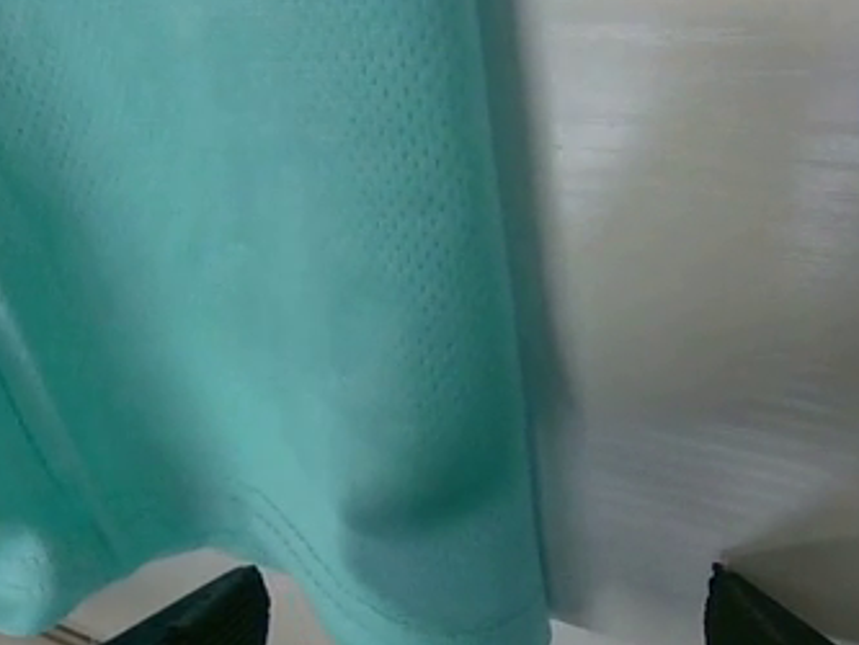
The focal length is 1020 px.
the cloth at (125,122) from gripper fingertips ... 0.09 meters.
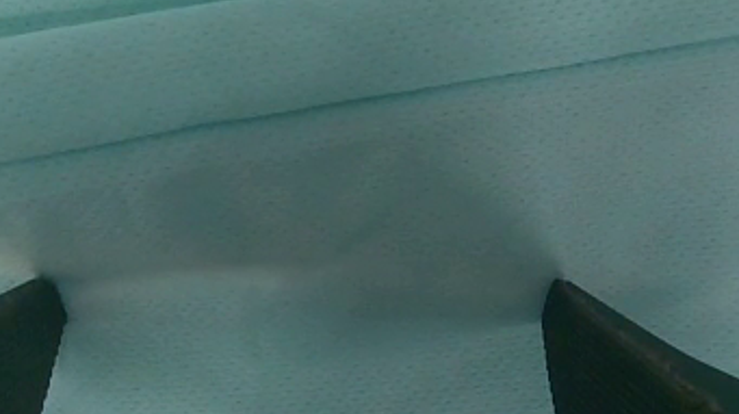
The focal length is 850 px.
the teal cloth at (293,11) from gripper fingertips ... 0.05 meters.
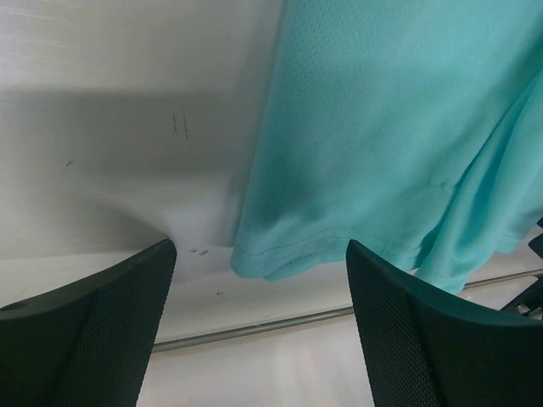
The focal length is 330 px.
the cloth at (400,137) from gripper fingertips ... 0.08 meters.
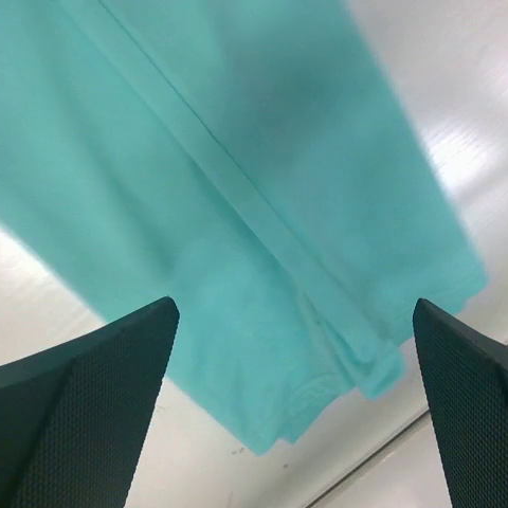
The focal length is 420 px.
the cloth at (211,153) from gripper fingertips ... 0.12 meters.
